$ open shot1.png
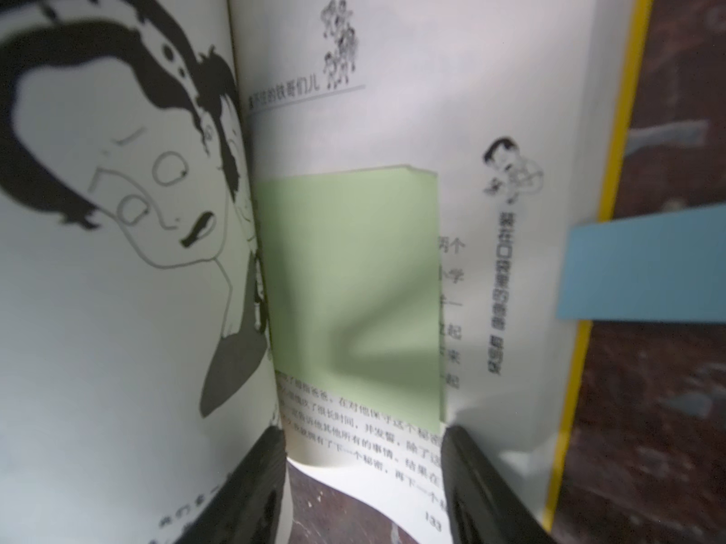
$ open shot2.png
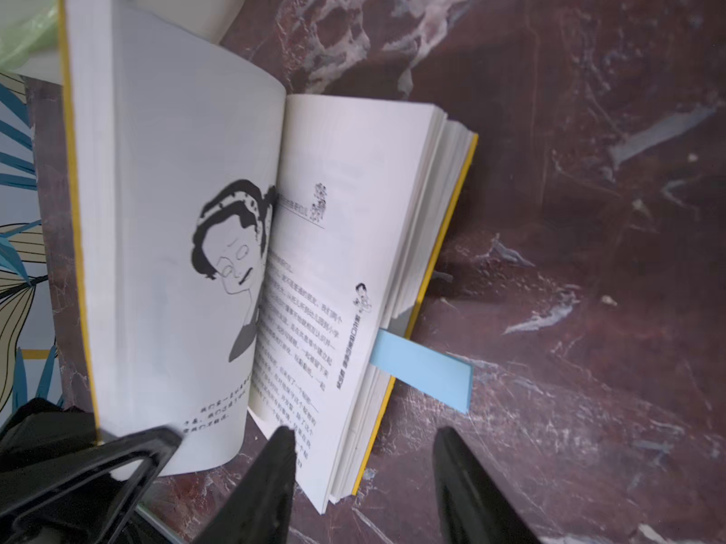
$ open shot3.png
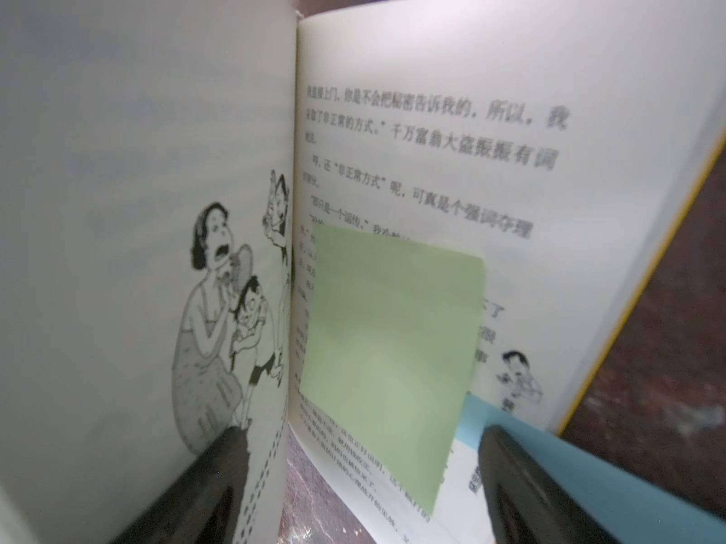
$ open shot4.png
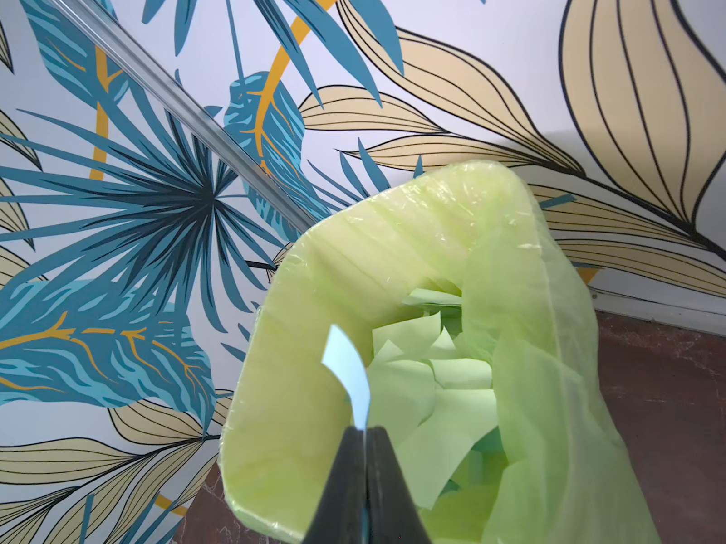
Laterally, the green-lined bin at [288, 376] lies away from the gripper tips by 6 cm left.
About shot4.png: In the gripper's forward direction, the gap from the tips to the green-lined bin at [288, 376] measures 12 cm.
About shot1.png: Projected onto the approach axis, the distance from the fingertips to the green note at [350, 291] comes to 2 cm.
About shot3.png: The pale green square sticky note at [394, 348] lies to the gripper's right.
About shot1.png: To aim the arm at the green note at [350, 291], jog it 0 cm left and 4 cm up.
